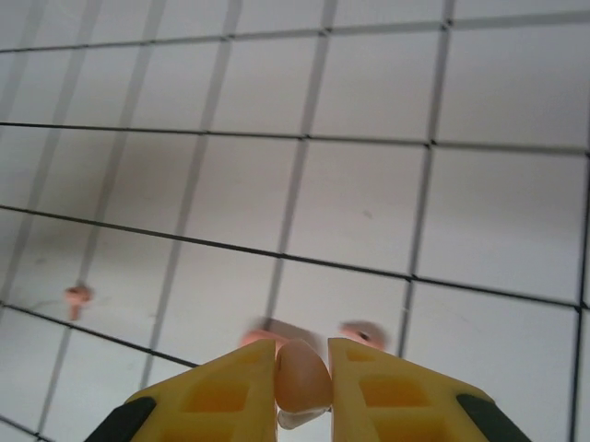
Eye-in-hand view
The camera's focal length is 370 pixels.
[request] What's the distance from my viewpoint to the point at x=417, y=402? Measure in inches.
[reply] 2.6 inches
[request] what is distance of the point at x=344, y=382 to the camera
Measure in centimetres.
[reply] 6.8 centimetres
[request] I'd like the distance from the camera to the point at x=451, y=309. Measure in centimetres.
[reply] 24.2 centimetres
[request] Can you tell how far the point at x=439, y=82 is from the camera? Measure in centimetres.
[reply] 27.6 centimetres
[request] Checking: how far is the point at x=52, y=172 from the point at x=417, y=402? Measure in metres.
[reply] 0.448 metres
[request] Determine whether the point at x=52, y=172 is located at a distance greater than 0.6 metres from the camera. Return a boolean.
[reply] false
